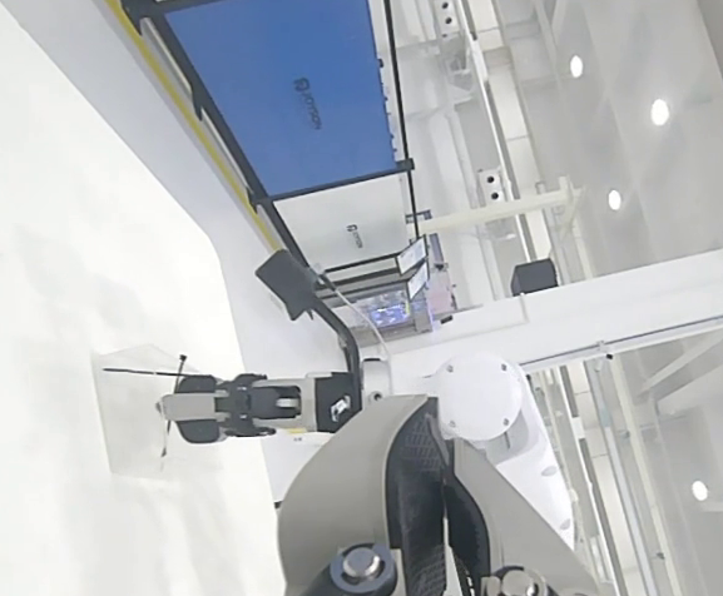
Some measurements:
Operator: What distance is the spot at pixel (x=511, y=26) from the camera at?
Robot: Roughly 4.776 m
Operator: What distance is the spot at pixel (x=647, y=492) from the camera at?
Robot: Roughly 3.957 m
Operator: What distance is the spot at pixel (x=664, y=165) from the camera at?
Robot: Roughly 3.535 m
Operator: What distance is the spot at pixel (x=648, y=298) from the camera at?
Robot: Roughly 2.470 m
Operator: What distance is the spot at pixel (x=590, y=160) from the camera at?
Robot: Roughly 4.267 m
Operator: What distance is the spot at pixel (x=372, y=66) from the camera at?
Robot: Roughly 2.203 m
